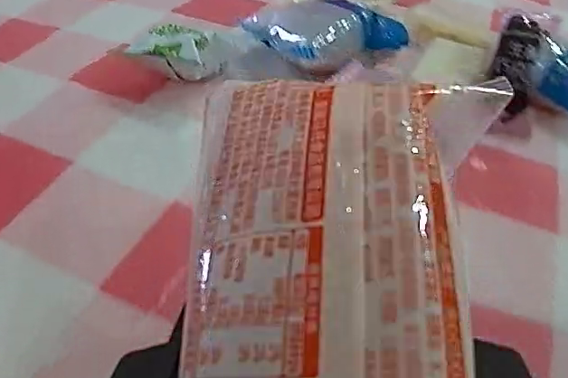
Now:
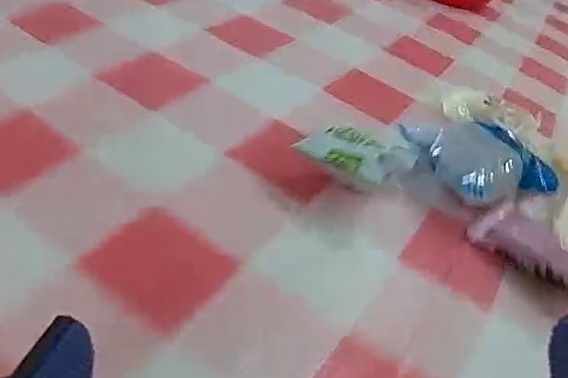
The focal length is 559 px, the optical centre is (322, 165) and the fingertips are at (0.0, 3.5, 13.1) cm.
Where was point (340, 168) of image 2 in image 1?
[162, 58]
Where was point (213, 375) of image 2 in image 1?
[34, 256]
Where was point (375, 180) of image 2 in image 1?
[197, 62]
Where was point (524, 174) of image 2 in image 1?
[367, 33]
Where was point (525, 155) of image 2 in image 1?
[364, 14]
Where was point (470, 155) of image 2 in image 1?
[306, 25]
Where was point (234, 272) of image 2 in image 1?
[63, 169]
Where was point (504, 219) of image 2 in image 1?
[353, 78]
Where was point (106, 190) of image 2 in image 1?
out of view
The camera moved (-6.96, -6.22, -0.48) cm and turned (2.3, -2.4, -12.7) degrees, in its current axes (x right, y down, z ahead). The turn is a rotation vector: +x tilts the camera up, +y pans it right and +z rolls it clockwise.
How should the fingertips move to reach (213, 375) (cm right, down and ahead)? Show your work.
Same point in image 1: (34, 256)
Lens distortion: too large to triangulate
Depth ~ 20.7 cm
Right of the camera ~ -4.3 cm
Down from the camera ~ 8.3 cm
Offset = (right, down, depth) - fingertips = (-4.3, 8.3, 20.7) - (0.0, 3.5, 13.1) = (-4.3, 4.8, 7.6) cm
Would the fingertips close on that exact spot? no
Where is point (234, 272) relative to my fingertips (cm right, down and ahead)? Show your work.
Same point in image 1: (63, 169)
Lens distortion: too large to triangulate
Depth ~ 25.1 cm
Right of the camera = (x - centre x) * depth / focal length = (234 - 322) * 25.1 / 559 = -4.0 cm
Down from the camera = (y - centre y) * depth / focal length = (272 - 165) * 25.1 / 559 = 4.8 cm
Offset = (right, down, depth) - fingertips = (-4.0, 4.8, 25.1) - (0.0, 3.5, 13.1) = (-4.0, 1.3, 12.0) cm
Would the fingertips close on that exact spot? no
